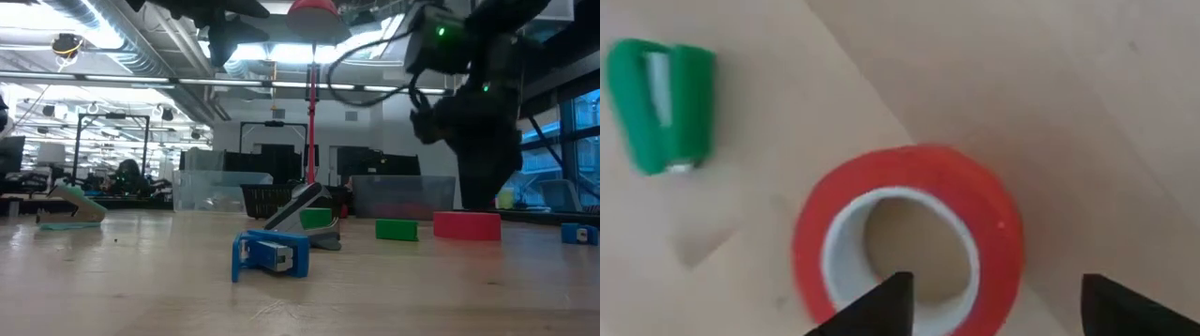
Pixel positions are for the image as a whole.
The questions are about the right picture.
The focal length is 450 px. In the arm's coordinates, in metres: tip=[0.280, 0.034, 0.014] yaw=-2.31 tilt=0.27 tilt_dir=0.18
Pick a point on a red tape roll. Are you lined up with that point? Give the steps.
Red tape roll: pixel (909, 258)
Spot straight below the gripper: (1006, 285)
Gap right in the picture ≈ -0.033 m
Gap up in the picture ≈ -0.002 m
Picture right, in the arm's axes = (cos(yaw), sin(yaw)) = (cos(-2.31), sin(-2.31)) = (-0.674, -0.739)
Picture up, in the arm's axes = (-sin(yaw), cos(yaw)) = (0.739, -0.674)
Move = gap right × picture right + gap up × picture up = -0.033 × (-0.674, -0.739) + (-0.002) × (0.739, -0.674) = (0.021, 0.026) m
Target = tip + move = (0.280, 0.034) + (0.021, 0.026) = (0.301, 0.060) m
Distance to move = √(0.021² + 0.026²) = 0.033 m
Lined up (within 0.02 m)? 0.033 ≥ 0.02, so no
